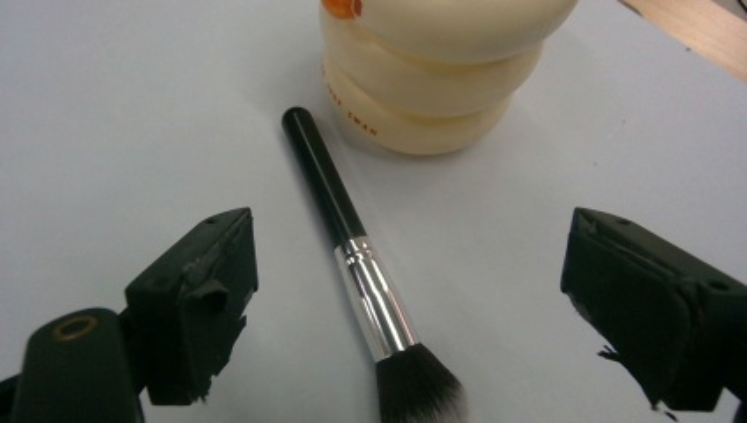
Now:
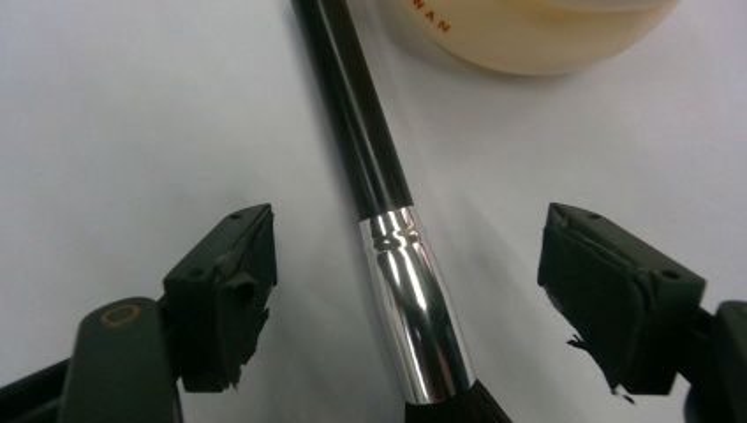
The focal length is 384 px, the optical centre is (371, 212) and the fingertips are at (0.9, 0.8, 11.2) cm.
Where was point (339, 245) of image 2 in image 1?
[321, 273]
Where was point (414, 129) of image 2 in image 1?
[365, 192]
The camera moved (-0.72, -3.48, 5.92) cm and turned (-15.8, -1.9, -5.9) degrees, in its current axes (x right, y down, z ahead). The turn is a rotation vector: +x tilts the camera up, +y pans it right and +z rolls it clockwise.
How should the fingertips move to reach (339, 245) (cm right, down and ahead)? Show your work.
In image 1: (321, 273)
Lens distortion: small
Without the rotation = (321, 273) rotated by (15.8, 1.9, 5.9) degrees = (334, 162)
Disparity in y = 162 - 245 = -83 px
Pixels from centre = 162 - 212 = -50 px
Depth = (focal length * move down - pixels from centre * move ahead) / disparity = (384 * (-3.48) - (-50) * 5.92) / (-83) = (-1336.32 - (-296)) / (-83) = -1040.32 / (-83) = 12.5 cm
Right of the camera = (x - centre x) * depth / focal length = (339 - 371) * 12.5 / 384 = -1.0 cm
Down from the camera = (y - centre y) * depth / focal length = (245 - 212) * 12.5 / 384 = 1.1 cm
From the fingertips = (right, down, depth) - fingertips = (-1.0, 1.1, 12.5) - (0.9, 0.8, 11.2) = (-1.9, 0.3, 1.3) cm
Would closing now pinch that exact spot? maybe
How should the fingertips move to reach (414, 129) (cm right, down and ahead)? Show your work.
In image 1: (365, 192)
Lens distortion: small
Without the rotation = (365, 192) rotated by (15.8, 1.9, 5.9) degrees = (386, 82)
Disparity in y = 82 - 129 = -47 px
Pixels from centre = 82 - 212 = -130 px
Depth = (focal length * move down - pixels from centre * move ahead) / disparity = (384 * (-3.48) - (-130) * 5.92) / (-47) = (-1336.32 - (-769.6)) / (-47) = -566.72 / (-47) = 12.1 cm
Right of the camera = (x - centre x) * depth / focal length = (414 - 371) * 12.1 / 384 = 1.4 cm
Down from the camera = (y - centre y) * depth / focal length = (129 - 212) * 12.1 / 384 = -2.6 cm
From the fingertips = (right, down, depth) - fingertips = (1.4, -2.6, 12.1) - (0.9, 0.8, 11.2) = (0.5, -3.4, 0.9) cm
Would closing now pinch that exact spot? no
